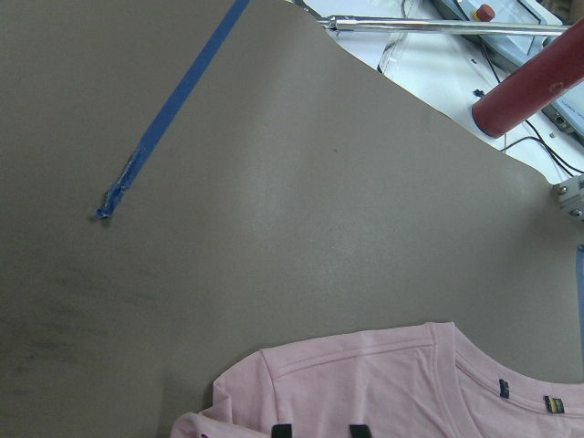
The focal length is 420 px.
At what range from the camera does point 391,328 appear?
294 mm

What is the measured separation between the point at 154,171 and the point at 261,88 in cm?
11.6

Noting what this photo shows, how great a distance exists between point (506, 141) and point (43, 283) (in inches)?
25.55

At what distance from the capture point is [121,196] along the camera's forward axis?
9.81 inches

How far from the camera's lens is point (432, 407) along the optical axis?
0.921ft

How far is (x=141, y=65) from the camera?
29.3cm

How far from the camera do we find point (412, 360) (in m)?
0.29

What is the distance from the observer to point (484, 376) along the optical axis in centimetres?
31.0

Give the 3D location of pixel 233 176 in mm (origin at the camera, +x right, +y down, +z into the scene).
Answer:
(-40, -30, 288)

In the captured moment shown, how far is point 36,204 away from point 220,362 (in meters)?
0.13

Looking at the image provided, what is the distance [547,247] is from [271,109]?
294mm

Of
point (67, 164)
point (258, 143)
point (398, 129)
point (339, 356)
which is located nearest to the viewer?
point (67, 164)

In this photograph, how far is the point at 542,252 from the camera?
40.1 cm

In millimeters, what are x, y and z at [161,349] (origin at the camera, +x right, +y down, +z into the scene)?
(-70, 68, 225)

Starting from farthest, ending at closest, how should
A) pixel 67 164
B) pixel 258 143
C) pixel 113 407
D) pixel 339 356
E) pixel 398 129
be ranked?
1. pixel 398 129
2. pixel 258 143
3. pixel 339 356
4. pixel 67 164
5. pixel 113 407

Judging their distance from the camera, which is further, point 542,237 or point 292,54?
point 542,237

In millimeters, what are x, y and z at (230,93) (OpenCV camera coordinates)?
(-46, -95, 316)

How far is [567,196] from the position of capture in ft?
1.41

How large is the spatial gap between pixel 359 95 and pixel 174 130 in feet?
0.58

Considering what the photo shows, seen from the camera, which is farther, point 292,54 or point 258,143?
point 292,54

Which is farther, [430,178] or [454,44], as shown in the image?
[454,44]

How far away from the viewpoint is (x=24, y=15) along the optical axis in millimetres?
270

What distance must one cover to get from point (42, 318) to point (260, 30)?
0.27 meters
